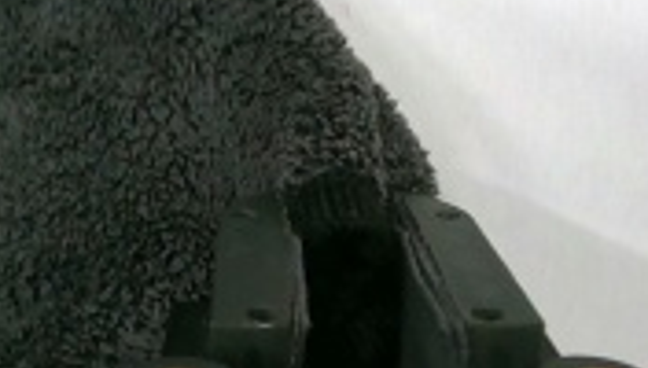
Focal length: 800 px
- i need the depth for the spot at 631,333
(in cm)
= 11.3
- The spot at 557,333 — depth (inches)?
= 4.5
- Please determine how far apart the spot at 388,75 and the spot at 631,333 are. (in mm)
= 57
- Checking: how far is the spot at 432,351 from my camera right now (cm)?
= 8.0
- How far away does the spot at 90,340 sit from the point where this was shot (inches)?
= 4.1
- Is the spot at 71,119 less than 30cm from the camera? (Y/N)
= Y
